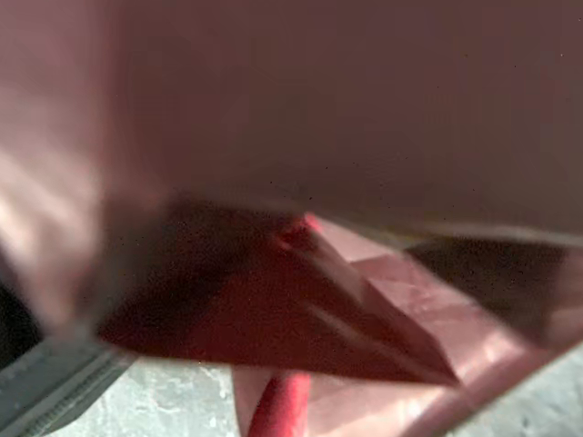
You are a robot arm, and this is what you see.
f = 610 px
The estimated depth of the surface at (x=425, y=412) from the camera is 10 centimetres.
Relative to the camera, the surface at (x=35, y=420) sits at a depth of 15 centimetres.
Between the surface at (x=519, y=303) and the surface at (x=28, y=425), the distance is 11 centimetres.
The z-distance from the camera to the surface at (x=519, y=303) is 9 centimetres.
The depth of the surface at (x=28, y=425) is 15 centimetres.
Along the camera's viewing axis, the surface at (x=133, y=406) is 21 centimetres out.
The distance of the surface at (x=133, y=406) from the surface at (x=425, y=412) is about 13 centimetres.
